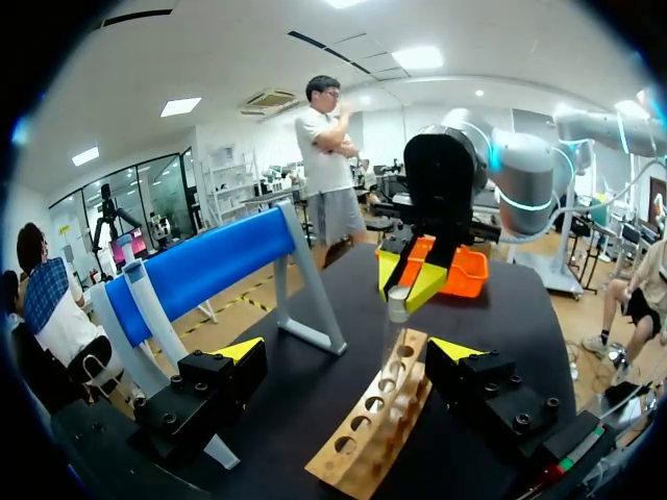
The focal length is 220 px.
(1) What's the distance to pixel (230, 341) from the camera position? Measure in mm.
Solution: approx. 1431 mm
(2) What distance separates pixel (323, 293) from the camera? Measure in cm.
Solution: approx. 35.5 cm
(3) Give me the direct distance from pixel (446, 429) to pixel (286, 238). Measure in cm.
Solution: approx. 36.5 cm
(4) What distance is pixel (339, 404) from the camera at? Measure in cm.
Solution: approx. 28.7 cm
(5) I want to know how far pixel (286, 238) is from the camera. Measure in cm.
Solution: approx. 31.3 cm
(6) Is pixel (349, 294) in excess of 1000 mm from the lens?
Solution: no
